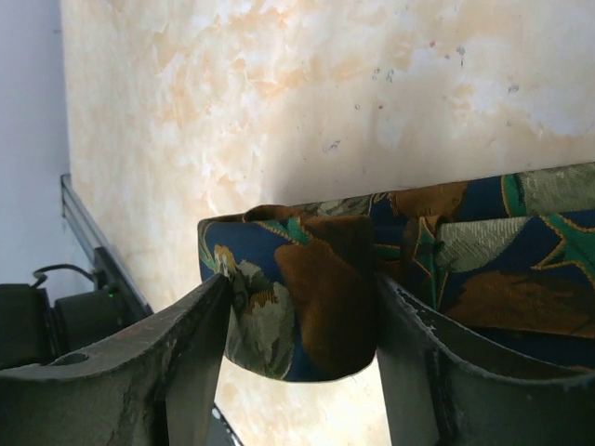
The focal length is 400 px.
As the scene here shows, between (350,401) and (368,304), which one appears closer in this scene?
(368,304)

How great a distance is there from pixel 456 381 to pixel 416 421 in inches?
1.19

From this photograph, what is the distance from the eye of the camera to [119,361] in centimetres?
7.1

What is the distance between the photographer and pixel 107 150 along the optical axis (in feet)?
1.440

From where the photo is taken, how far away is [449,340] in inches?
3.33

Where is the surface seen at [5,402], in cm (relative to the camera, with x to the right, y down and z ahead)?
(-3.1, 1.9, 4.3)

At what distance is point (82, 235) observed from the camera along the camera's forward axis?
22.89 inches

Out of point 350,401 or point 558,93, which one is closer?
point 558,93

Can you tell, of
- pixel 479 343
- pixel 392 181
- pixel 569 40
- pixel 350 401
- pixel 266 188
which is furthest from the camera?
pixel 266 188

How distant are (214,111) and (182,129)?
1.96 inches

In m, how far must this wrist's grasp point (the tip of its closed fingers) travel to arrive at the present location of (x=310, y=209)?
0.050

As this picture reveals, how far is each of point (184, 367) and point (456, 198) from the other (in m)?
0.093

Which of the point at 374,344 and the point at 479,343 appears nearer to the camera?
the point at 479,343

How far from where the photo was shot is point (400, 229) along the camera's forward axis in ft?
0.461

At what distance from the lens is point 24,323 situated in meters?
0.368

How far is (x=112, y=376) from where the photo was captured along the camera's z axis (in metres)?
0.061

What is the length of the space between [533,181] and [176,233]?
270mm

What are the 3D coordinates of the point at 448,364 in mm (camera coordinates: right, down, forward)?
(27, 25, 70)

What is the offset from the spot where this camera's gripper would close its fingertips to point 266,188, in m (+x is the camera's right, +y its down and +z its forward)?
(-0.018, -0.040, 0.071)

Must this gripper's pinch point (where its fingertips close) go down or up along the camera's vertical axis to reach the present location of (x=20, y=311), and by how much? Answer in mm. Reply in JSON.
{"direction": "down", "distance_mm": 59}

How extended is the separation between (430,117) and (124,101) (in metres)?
0.328

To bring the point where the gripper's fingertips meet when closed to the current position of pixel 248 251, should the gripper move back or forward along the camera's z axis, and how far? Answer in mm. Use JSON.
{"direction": "back", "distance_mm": 19}

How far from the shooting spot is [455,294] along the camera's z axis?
4.85 inches

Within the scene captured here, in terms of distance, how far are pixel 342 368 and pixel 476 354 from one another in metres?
0.056

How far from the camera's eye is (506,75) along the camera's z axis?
11.7 cm

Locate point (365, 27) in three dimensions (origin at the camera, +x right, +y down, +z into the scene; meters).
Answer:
(0.026, -0.075, 0.154)

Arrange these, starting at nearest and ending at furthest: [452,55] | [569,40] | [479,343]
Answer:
[479,343] → [569,40] → [452,55]
